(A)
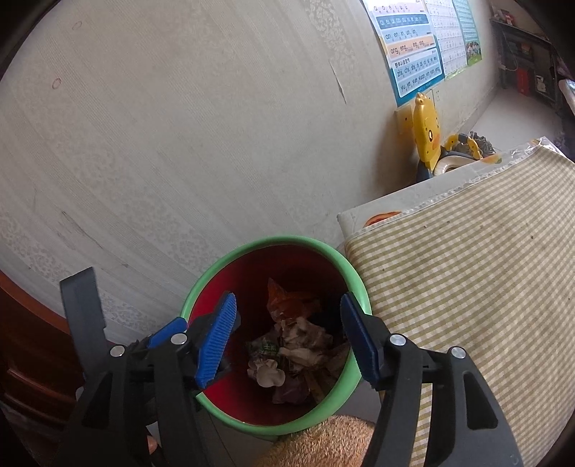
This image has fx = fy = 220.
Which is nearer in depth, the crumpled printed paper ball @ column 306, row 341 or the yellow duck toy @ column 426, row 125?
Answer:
Going with the crumpled printed paper ball.
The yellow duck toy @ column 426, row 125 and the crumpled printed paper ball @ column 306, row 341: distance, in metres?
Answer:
The distance is about 0.617 meters.
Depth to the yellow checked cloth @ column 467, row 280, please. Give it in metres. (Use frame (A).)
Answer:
I'd say 0.172 meters.
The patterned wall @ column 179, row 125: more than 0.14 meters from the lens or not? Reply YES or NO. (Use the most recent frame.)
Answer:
YES
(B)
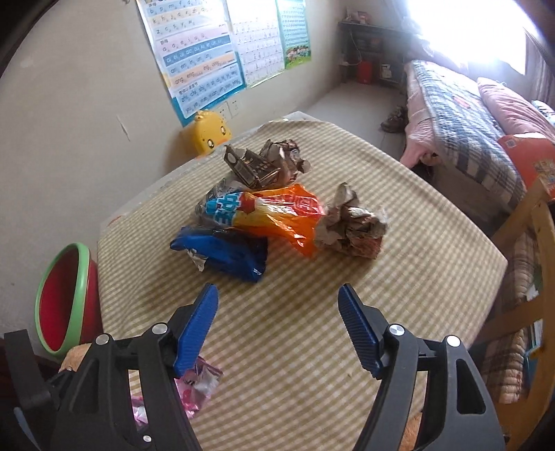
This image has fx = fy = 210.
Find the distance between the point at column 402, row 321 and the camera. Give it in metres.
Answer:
That's 0.180 meters.
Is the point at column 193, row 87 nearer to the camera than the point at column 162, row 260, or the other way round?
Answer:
That's the point at column 162, row 260.
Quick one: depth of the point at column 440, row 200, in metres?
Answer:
Roughly 0.256 meters from the viewpoint.
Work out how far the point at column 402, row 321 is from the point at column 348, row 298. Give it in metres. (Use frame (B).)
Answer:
Straight line: 0.138 meters.
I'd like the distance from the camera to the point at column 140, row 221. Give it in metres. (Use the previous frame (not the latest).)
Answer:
About 0.344 meters from the camera.
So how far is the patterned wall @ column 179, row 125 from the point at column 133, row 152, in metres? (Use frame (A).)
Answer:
Around 0.090 meters, point to point.
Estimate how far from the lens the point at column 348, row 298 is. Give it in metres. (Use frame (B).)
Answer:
0.098 meters, roughly.
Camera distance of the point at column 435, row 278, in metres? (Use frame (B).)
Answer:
Approximately 0.197 meters.
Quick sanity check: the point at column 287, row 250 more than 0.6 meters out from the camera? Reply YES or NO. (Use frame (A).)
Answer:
NO
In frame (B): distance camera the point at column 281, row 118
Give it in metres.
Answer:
Roughly 0.438 meters from the viewpoint.
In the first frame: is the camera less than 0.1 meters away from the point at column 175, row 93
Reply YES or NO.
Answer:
NO
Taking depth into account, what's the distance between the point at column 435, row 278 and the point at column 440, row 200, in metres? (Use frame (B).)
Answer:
Looks like 0.137 meters.
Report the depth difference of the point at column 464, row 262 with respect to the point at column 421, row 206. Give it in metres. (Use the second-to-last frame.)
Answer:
Looks like -0.061 meters.
